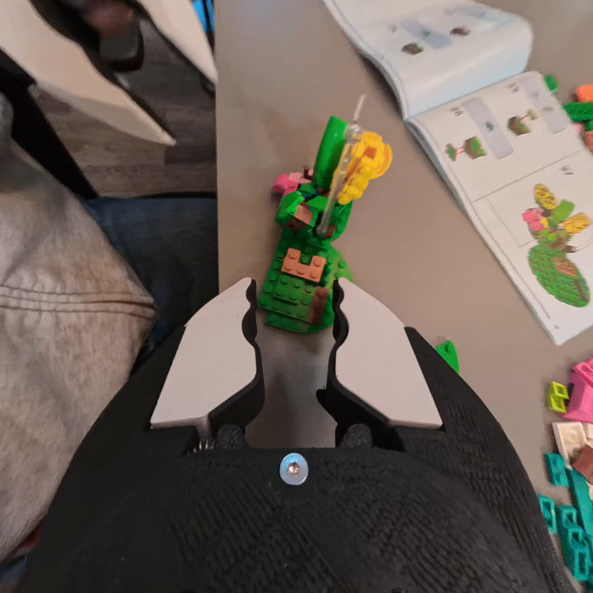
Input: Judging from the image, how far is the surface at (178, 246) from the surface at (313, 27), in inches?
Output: 9.7 inches
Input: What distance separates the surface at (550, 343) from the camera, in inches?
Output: 6.5 inches
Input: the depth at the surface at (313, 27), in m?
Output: 0.213 metres
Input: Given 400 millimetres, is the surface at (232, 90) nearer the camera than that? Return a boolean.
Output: true
